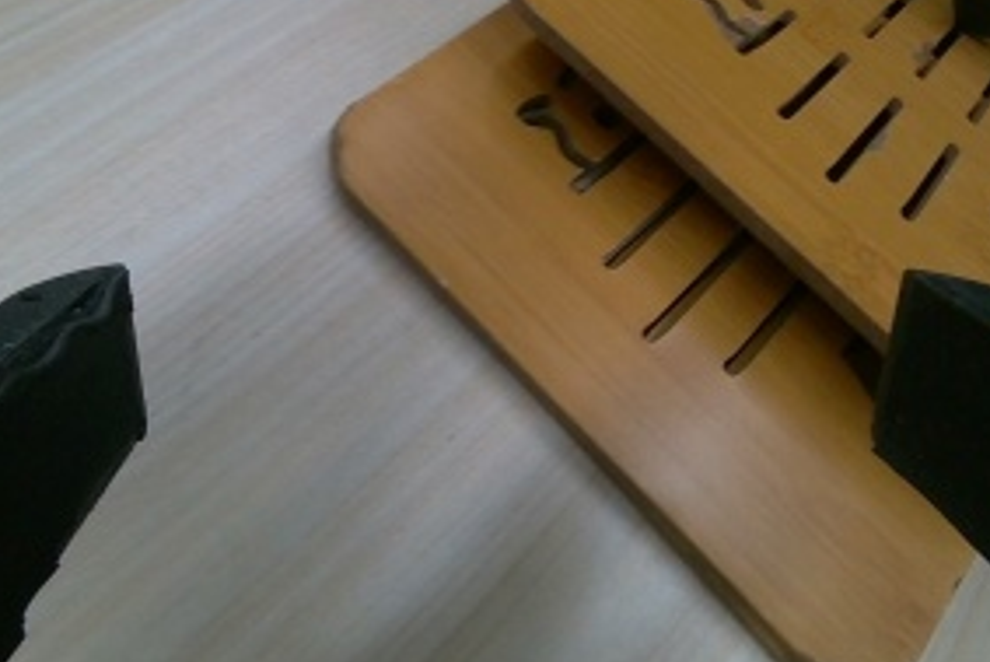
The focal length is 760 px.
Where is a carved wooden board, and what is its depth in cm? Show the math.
Pixel: (666, 334)
Edges: (422, 68), (933, 621)
Span in pixels = sqrt((933 - 422)^2 + (621 - 68)^2) = 753 px
Physical span: about 14.1 cm
Distance from the camera = focal length * physical span / span in pixels = 760 * 14.1 / 753 = 14.2 cm
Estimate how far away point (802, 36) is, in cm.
17.0
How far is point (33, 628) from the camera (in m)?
0.12
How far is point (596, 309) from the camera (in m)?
0.15
